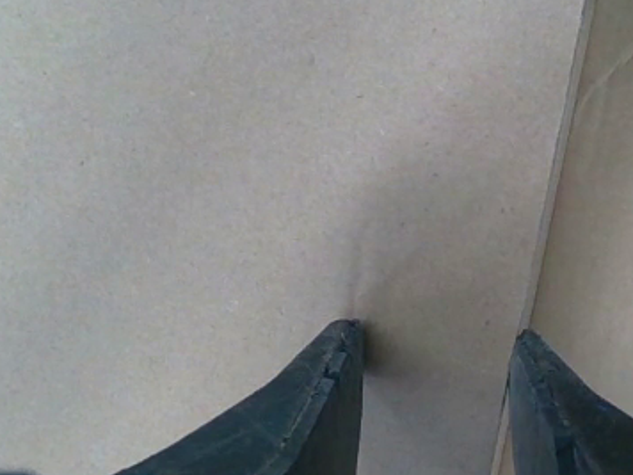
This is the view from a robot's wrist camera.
depth from camera for the point at (180, 169)
A. 149 mm
B. 106 mm
C. 76 mm
A.
Which is closer: the point at (338, 57), the point at (552, 239)?
A. the point at (552, 239)
B. the point at (338, 57)
B.
Estimate the camera's range to the point at (139, 433).
A. 47 mm
B. 167 mm
C. 109 mm
D. 72 mm
B.
Camera-to-point at (409, 233) range?
A. 229 mm
B. 138 mm
C. 50 mm
D. 83 mm
B.
Not the pixel distance, the real one: how far is the point at (409, 233) from the point at (180, 169)?
A. 23 mm
B. 45 mm
B.
The point at (48, 84) — depth?
A. 99 mm
B. 154 mm
B.
